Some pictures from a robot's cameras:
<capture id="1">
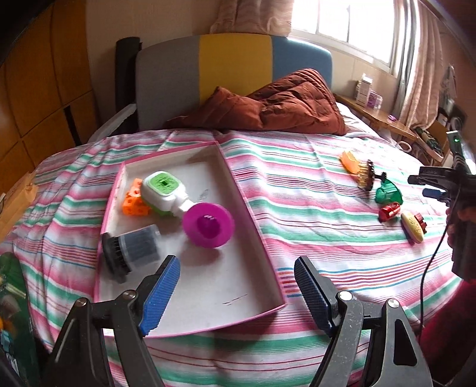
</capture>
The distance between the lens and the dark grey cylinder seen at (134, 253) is 0.167m.
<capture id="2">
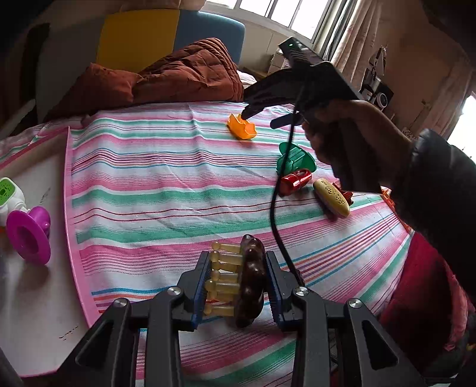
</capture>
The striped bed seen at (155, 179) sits 0.193m from the camera.
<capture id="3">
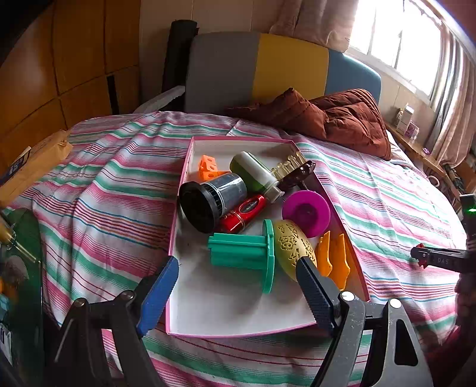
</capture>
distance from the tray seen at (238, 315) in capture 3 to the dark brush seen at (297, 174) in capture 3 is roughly 0.172m
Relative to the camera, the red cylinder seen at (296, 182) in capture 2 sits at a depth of 0.234m.
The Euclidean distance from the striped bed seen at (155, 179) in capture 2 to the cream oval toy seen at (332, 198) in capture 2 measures 0.233m.
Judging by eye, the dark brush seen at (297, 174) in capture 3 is 0.214m from the camera.
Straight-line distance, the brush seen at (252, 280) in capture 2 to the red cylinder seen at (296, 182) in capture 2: 0.176m.
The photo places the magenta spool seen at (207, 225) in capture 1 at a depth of 0.201m.
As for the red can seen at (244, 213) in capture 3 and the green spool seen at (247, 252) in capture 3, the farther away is the red can.
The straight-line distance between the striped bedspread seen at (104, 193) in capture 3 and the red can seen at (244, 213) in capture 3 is 0.229m.
